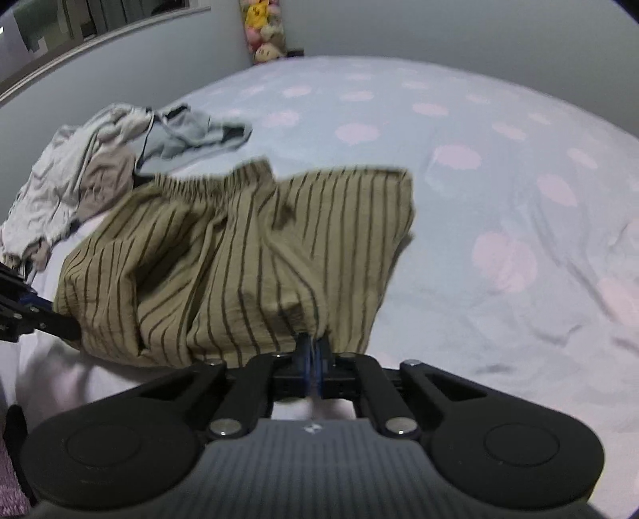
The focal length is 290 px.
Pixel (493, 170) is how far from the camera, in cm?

32.2

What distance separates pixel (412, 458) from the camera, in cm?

4.5

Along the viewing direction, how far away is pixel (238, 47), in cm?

168.5

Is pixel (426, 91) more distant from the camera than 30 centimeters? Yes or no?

yes

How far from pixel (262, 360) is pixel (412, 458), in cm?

6.1

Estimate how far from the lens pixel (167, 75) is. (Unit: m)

1.348

